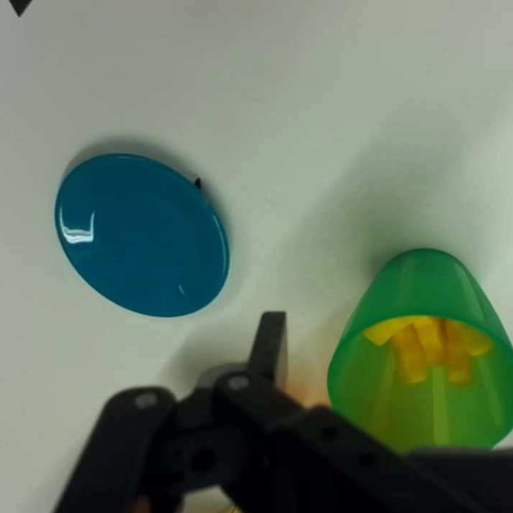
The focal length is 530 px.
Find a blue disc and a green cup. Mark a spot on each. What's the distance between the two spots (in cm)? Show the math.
Blue disc: pixel (144, 235), depth: about 28.2 cm
Green cup: pixel (427, 286), depth: about 21.3 cm
Gap in the image plane: about 13.9 cm
Depth gap = 28.2 - 21.3 = 6.9 cm
Total distance = sqrt(gap in the image plane^2 + depth gap^2) = sqrt(13.9^2 + 6.9^2) = 15.5 cm
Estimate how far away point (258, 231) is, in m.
0.28
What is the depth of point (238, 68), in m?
0.24
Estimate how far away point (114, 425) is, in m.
0.10
